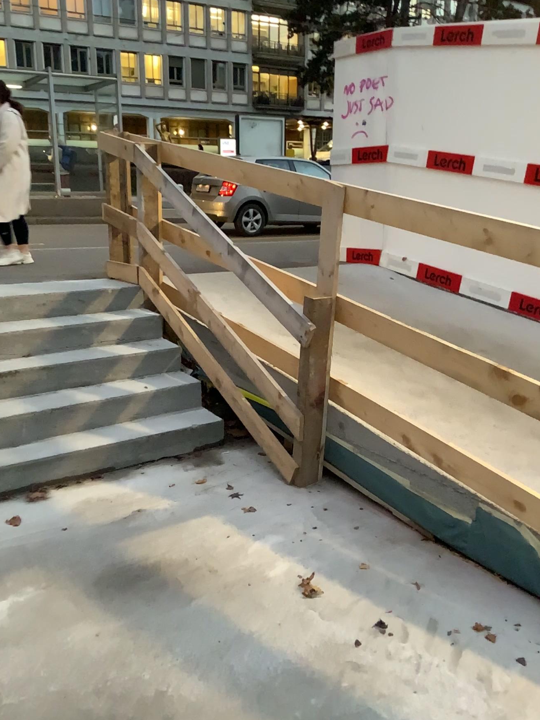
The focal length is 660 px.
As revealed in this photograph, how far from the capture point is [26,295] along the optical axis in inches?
172

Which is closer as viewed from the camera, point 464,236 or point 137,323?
point 464,236

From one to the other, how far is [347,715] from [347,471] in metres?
1.45

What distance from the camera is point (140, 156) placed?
4248 mm

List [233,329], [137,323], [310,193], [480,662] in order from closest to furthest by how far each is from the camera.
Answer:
[480,662] < [310,193] < [233,329] < [137,323]

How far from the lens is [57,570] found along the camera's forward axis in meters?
2.67

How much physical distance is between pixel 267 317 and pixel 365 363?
0.85m

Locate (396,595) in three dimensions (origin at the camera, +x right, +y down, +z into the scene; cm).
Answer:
(48, 89, 249)

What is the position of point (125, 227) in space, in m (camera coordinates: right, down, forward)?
(-1.02, -0.94, 4.61)

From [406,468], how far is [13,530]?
179 cm

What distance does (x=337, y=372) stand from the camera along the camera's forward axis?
3834mm

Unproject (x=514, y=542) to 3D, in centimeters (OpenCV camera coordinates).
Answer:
(92, 69, 249)

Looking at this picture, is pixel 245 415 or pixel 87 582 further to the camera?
pixel 245 415

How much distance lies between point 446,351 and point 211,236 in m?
1.62

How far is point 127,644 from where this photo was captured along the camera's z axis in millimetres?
2239

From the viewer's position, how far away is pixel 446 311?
197 inches

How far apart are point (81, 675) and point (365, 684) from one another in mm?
898

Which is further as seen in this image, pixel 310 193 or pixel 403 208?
pixel 310 193

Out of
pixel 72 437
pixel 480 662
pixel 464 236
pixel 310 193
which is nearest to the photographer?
pixel 480 662

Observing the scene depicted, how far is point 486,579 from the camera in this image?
2578 millimetres

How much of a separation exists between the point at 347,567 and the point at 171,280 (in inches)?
90.7

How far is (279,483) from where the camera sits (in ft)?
11.2

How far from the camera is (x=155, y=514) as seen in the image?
3121 millimetres
